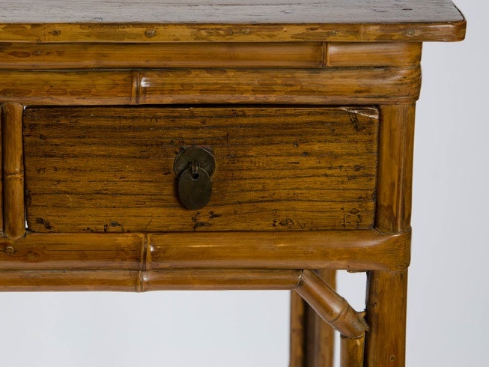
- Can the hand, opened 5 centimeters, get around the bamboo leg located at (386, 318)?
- Yes
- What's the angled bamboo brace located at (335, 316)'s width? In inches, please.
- I'd put it at 1.0 inches.
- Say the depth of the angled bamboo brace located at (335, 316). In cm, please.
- The angled bamboo brace located at (335, 316) sits about 153.9 centimeters away.
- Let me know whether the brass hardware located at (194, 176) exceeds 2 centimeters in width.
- Yes
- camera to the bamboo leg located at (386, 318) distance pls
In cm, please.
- It's about 154.2 centimeters away.
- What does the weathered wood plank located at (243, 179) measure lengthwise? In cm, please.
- Roughly 30.1 centimeters at its longest.
